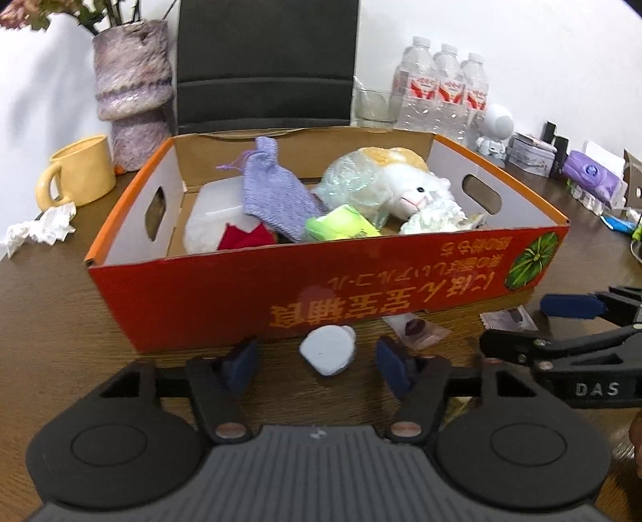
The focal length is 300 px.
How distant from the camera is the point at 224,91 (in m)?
0.350

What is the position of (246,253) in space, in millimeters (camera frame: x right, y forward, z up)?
(-31, 124, 7)

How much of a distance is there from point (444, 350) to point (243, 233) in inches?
5.72

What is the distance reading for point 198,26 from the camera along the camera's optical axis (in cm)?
28.0

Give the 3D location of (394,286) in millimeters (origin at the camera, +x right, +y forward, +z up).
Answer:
(42, 165, -10)

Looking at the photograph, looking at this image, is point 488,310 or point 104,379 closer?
point 104,379

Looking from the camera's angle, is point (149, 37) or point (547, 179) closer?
point (149, 37)

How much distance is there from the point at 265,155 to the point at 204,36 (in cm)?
23.8

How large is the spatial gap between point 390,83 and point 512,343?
52.2 centimetres

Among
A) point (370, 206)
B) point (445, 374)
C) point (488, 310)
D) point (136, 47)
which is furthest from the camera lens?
point (136, 47)

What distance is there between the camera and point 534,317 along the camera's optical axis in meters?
0.199

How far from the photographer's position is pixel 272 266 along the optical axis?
0.133 metres

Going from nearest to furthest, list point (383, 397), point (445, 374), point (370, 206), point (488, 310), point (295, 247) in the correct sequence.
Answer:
point (445, 374) → point (295, 247) → point (383, 397) → point (488, 310) → point (370, 206)

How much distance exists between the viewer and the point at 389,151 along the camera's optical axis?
11.30 inches

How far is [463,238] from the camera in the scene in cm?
15.3

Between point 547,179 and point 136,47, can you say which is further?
point 547,179

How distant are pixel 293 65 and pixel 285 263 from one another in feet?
1.149

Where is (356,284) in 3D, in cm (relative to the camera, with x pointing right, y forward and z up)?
(1.9, 15.6, -0.8)

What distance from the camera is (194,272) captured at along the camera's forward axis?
12.4 centimetres

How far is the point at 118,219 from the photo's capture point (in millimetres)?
144

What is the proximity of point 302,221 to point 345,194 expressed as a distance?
0.152 feet

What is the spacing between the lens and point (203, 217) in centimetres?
19.7

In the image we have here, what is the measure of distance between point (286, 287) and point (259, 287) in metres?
0.013
